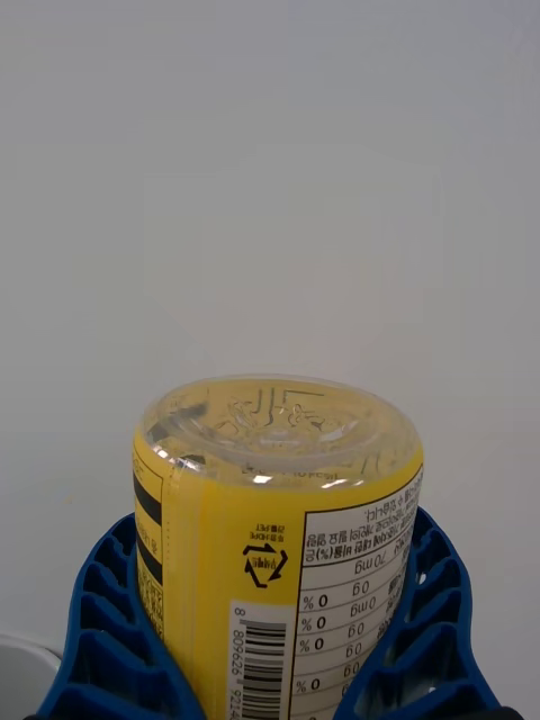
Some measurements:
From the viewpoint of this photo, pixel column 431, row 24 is 20.4 cm away.
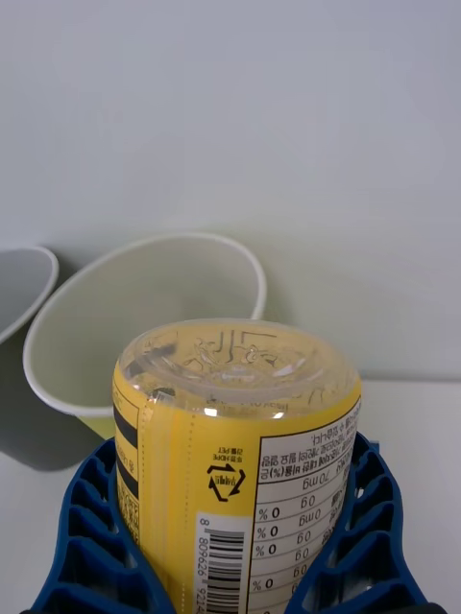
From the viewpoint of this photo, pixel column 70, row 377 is 34.3 cm away.
